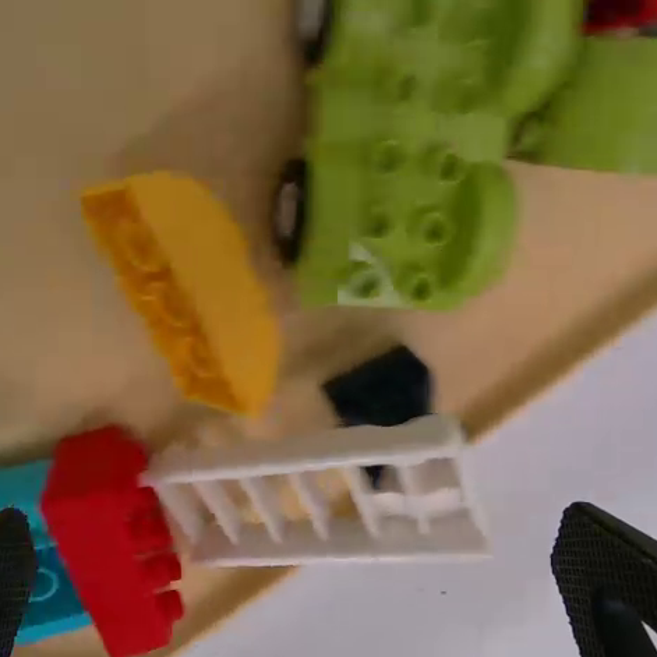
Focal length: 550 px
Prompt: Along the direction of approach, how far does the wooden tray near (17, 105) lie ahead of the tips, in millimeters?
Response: About 81 mm, forward only.

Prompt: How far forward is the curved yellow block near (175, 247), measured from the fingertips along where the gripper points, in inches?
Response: Close to 2.4 in.

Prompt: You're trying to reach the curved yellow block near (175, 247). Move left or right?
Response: Going by the photo, left.

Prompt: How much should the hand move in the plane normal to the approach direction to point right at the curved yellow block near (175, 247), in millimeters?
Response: Move the gripper 30 mm left and 34 mm up.

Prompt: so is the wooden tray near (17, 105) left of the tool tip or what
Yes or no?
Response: Yes

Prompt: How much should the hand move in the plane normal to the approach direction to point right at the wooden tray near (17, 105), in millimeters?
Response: The alignment correction needed for the wooden tray near (17, 105) in the end effector's frame is 71 mm left and 66 mm up.

